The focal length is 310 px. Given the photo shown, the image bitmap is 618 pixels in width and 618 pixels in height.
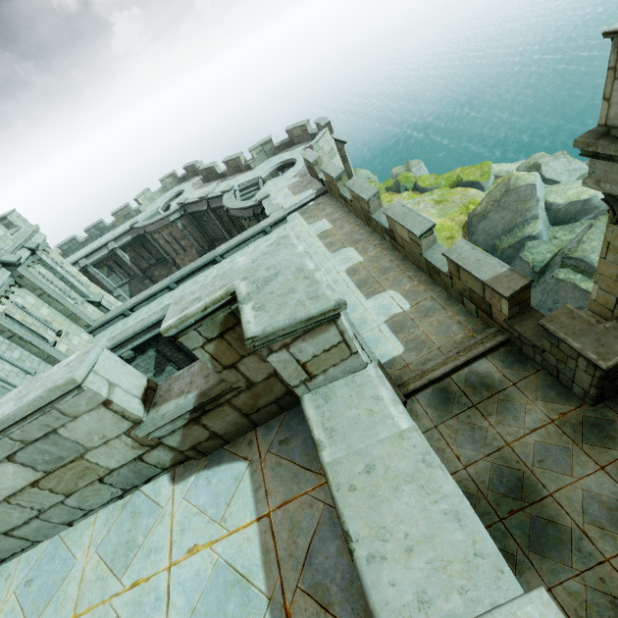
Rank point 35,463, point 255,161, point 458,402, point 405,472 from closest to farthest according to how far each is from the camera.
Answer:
point 405,472
point 35,463
point 458,402
point 255,161

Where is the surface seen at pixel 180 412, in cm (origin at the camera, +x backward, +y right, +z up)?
(-299, -122, -99)

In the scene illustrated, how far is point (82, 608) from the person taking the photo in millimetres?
2911

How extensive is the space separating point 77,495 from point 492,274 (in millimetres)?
8449

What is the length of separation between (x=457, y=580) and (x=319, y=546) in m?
1.31

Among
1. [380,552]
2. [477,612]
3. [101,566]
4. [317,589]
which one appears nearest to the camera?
[477,612]

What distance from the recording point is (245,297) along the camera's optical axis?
88.8 inches

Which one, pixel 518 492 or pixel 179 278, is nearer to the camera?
pixel 518 492

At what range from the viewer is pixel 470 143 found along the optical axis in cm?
5970

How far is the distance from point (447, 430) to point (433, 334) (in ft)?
9.63

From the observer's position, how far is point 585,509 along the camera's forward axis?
5.33m

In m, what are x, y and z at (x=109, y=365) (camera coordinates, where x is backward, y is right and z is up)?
(-2.98, -1.90, -0.54)

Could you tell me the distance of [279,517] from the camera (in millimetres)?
2728

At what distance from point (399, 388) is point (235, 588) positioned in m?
6.35

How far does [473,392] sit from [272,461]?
19.8 ft

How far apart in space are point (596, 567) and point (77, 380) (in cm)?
757

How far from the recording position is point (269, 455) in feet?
10.4

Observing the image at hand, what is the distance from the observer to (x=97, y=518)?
139 inches

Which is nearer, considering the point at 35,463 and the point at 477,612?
the point at 477,612

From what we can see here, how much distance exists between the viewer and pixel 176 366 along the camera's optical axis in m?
18.6

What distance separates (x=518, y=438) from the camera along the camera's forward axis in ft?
21.0

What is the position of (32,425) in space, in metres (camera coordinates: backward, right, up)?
(-2.65, -2.34, -0.98)
